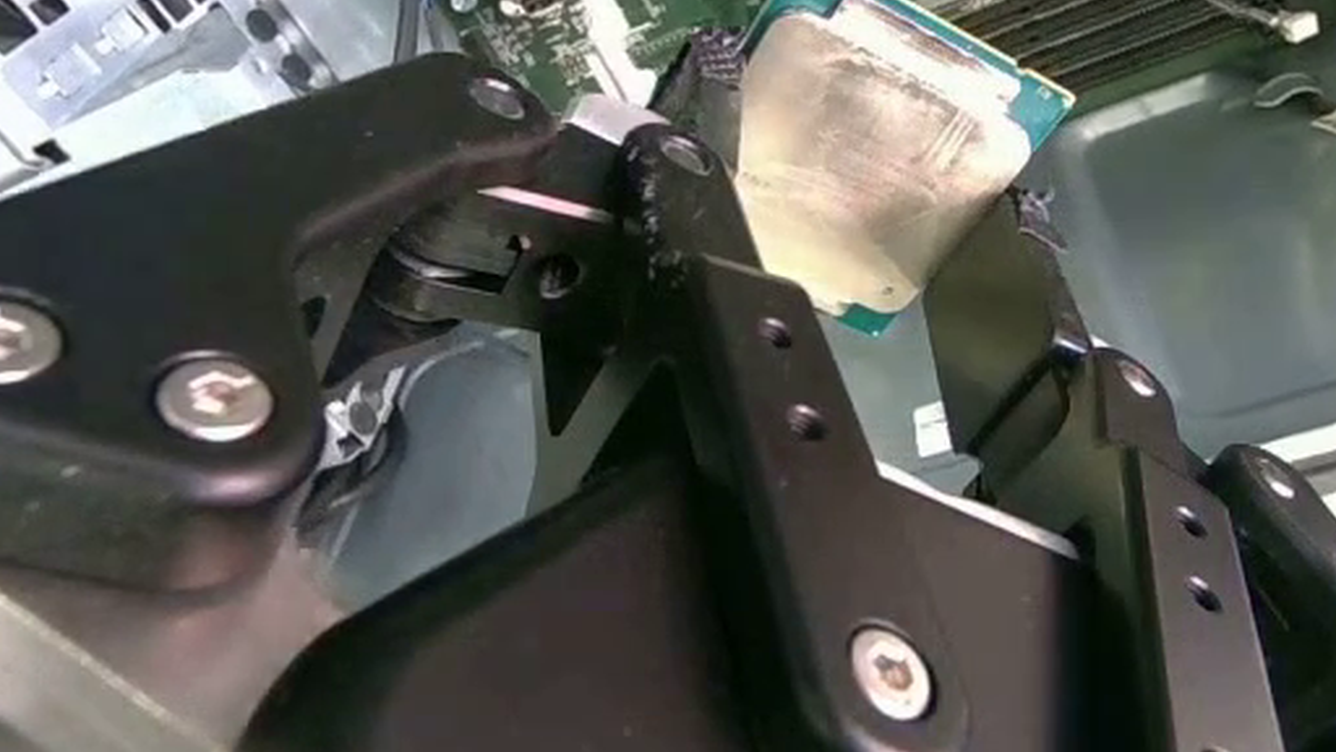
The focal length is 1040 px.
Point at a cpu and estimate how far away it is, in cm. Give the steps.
Location: (883, 171)
Opposite edges: (740, 81), (974, 218)
Span in pixels = √((974 - 740)² + (218 - 81)²) = 271 px
Real span ≈ 4.0 cm
Distance from the camera = focal length · real span / span in pixels = 1040 · 4.0 / 271 = 15.4 cm
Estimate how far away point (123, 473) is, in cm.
5.5
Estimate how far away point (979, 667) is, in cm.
7.5
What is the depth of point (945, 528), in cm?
8.6
